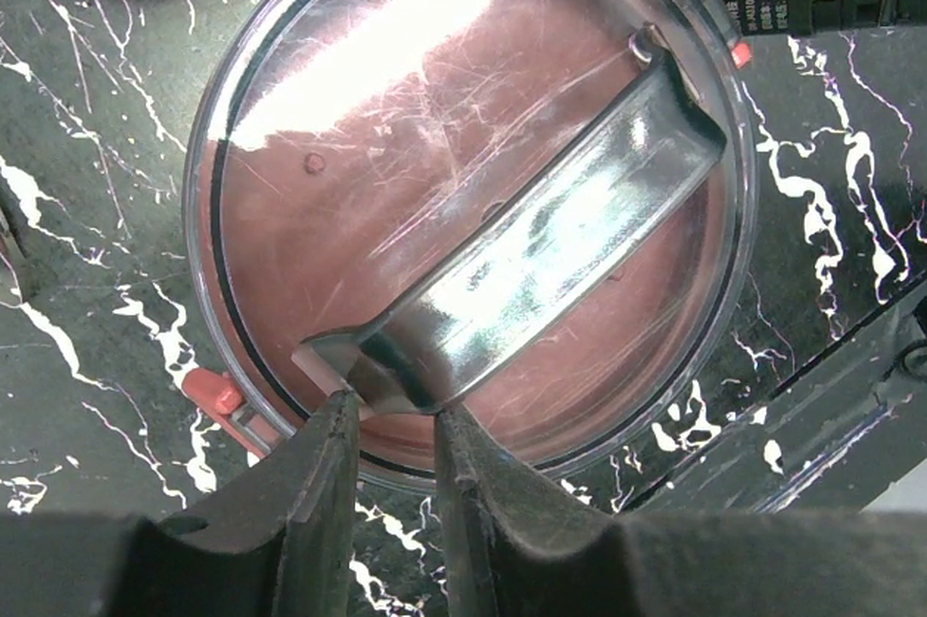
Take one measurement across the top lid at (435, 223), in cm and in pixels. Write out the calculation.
Physical size ≈ 13.8 cm
Edges: (187, 223), (746, 223)
Size in pixels = 746 - 187 = 559 px
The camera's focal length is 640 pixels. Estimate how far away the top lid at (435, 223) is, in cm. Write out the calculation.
Depth = focal length * physical size / size in pixels = 640 * 13.8 / 559 = 15.8 cm
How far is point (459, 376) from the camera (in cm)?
13.0
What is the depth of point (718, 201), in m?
0.162
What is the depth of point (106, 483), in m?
0.327
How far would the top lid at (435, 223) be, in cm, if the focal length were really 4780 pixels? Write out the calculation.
Depth = focal length * physical size / size in pixels = 4780 * 13.8 / 559 = 118.0 cm
